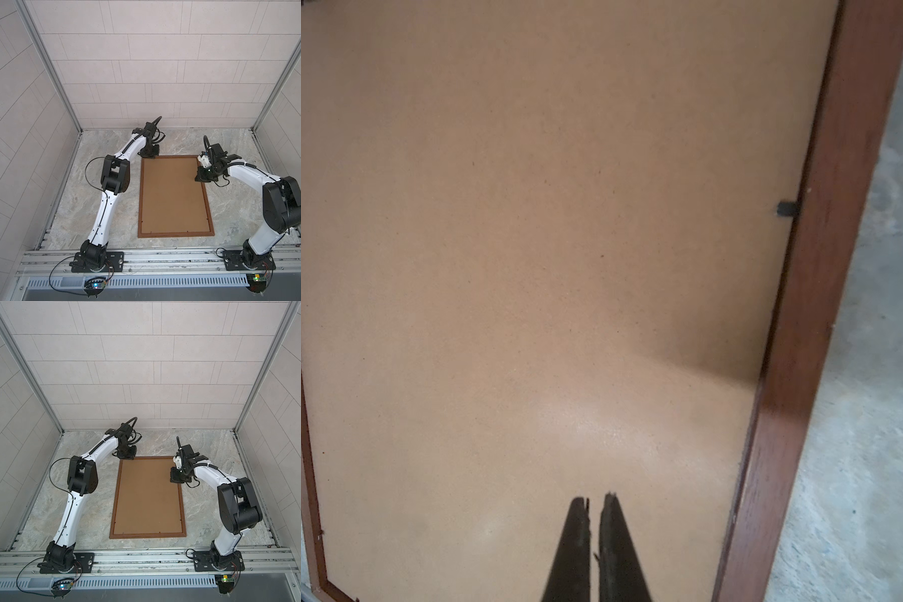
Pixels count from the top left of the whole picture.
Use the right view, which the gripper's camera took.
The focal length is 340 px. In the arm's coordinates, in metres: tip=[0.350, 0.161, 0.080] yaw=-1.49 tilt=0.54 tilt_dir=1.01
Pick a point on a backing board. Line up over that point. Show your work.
Backing board: pixel (525, 234)
Where the gripper would land: (657, 422)
Gap right in the picture ≈ -0.066 m
Gap up in the picture ≈ 0.078 m
Picture right, in the arm's axes = (cos(yaw), sin(yaw)) = (cos(-1.49), sin(-1.49)) = (0.081, -0.997)
Picture up, in the arm's axes = (-sin(yaw), cos(yaw)) = (0.997, 0.081)
Move = gap right × picture right + gap up × picture up = -0.066 × (0.081, -0.997) + 0.078 × (0.997, 0.081) = (0.072, 0.072) m
New position = tip + move = (0.350, 0.161) + (0.072, 0.072) = (0.422, 0.233) m
Distance to move = √(0.072² + 0.072²) = 0.102 m
Lined up before moving (within 0.02 m)? 0.102 ≥ 0.02, so no
